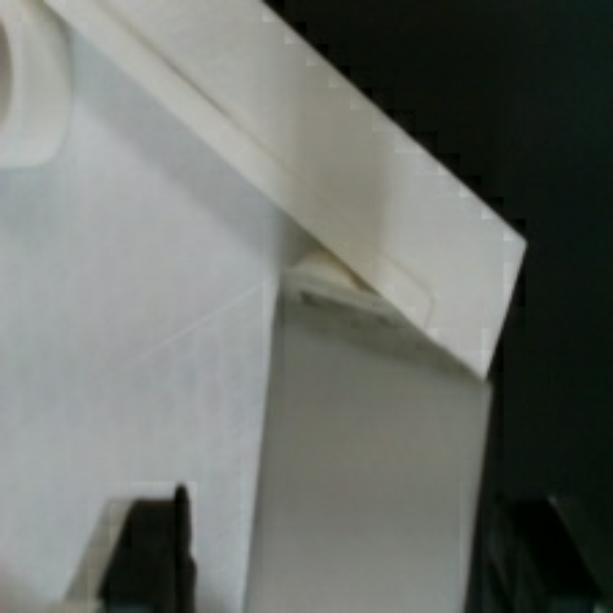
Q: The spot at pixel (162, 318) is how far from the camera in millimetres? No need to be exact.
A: 159
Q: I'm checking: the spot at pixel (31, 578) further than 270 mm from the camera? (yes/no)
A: No
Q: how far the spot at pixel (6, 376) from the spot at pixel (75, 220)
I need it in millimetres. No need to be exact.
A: 45
